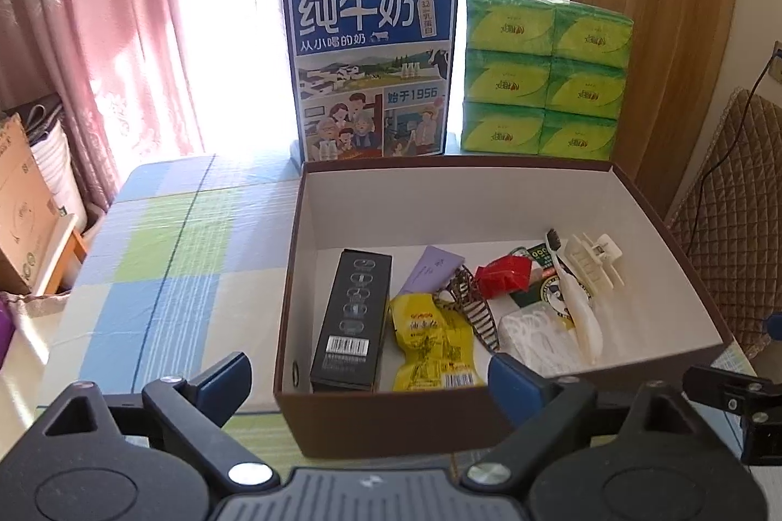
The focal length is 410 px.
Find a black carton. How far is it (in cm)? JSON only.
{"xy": [346, 360], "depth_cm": 27.2}
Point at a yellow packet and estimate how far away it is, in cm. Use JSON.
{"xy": [434, 338], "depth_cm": 34.8}
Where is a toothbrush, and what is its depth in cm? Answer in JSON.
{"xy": [589, 335], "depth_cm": 34.8}
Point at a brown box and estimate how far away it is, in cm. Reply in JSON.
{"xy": [474, 207], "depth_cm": 42.9}
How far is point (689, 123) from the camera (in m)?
0.713
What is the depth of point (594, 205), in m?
0.427
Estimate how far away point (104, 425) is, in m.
0.066
